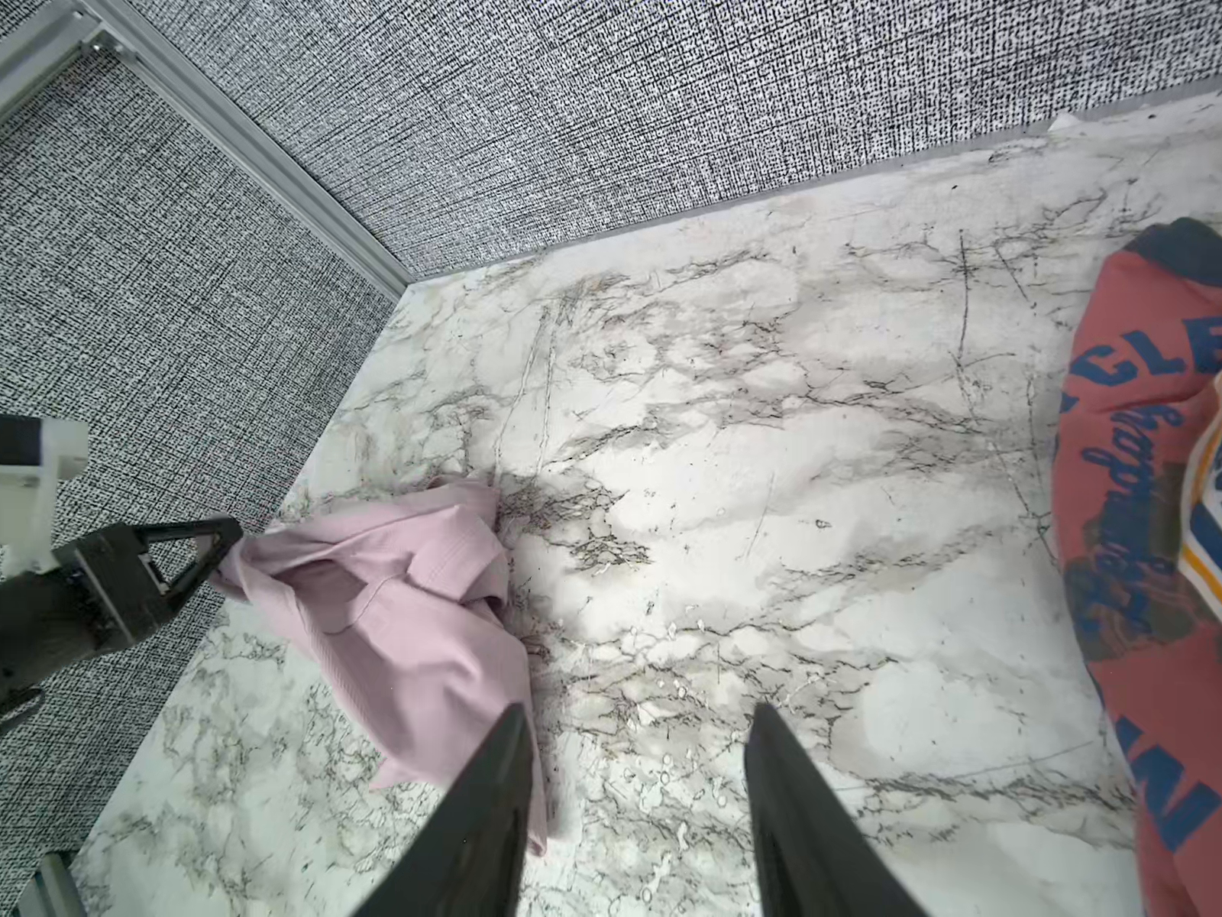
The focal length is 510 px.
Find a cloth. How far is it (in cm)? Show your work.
Location: (379, 584)
Opposite edges: (348, 508), (413, 779)
Size in the image = √((413 − 348)² + (779 − 508)²) = 279 px
True size ≈ 17.9 cm
Distance = focal length × true size ÷ size in the image = 510 × 17.9 ÷ 279 = 32.7 cm
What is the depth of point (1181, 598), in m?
0.174
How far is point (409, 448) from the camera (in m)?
0.553
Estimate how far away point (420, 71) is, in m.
0.495
